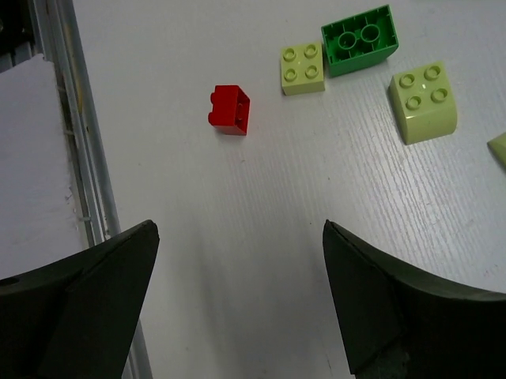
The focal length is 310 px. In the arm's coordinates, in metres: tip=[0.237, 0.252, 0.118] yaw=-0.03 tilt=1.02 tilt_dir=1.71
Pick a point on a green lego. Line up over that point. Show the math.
Green lego: at (359, 41)
Going straight down, the gripper lands at: (279, 228)
Gap right in the image ~ 0.063 m
Gap up in the image ~ 0.136 m
Image right, in the arm's axes = (cos(yaw), sin(yaw)) = (cos(-0.03), sin(-0.03)) = (1.000, -0.030)
Image up, in the arm's axes = (-sin(yaw), cos(yaw)) = (0.030, 1.000)
Move = gap right * image right + gap up * image up = 0.063 * (1.000, -0.030) + 0.136 * (0.030, 1.000) = (0.067, 0.134) m
Goal = tip + move = (0.237, 0.252) + (0.067, 0.134) = (0.304, 0.386) m
Length of the move = sqrt(0.067**2 + 0.134**2) = 0.150 m
Lined up before moving (within 0.02 m)? 0.150 >= 0.02, so no
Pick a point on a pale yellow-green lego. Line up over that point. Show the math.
Pale yellow-green lego: at (424, 106)
Going straight down, the gripper lands at: (279, 228)
Gap right in the image ~ 0.104 m
Gap up in the image ~ 0.083 m
Image right, in the arm's axes = (cos(yaw), sin(yaw)) = (cos(-0.03), sin(-0.03)) = (1.000, -0.030)
Image up, in the arm's axes = (-sin(yaw), cos(yaw)) = (0.030, 1.000)
Move = gap right * image right + gap up * image up = 0.104 * (1.000, -0.030) + 0.083 * (0.030, 1.000) = (0.106, 0.080) m
Goal = tip + move = (0.237, 0.252) + (0.106, 0.080) = (0.343, 0.332) m
Length of the move = sqrt(0.106**2 + 0.080**2) = 0.133 m
Lined up before moving (within 0.02 m)? 0.133 >= 0.02, so no
